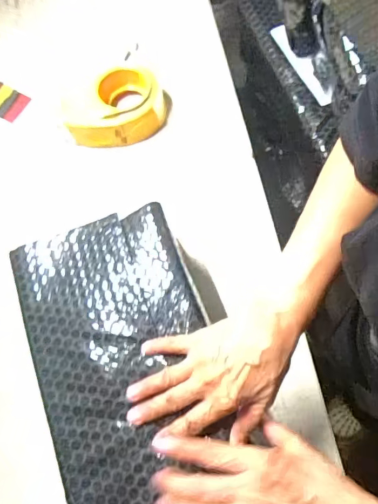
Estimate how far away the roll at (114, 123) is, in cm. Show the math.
Endpoints: (61, 107), (167, 107)
True size: about 16.0 cm
Apparent size = 167 - 61 = 106 px
Focal length: about 410 px
Depth = focal length * true size / apparent size = 410 * 16.0 / 106 = 61.9 cm
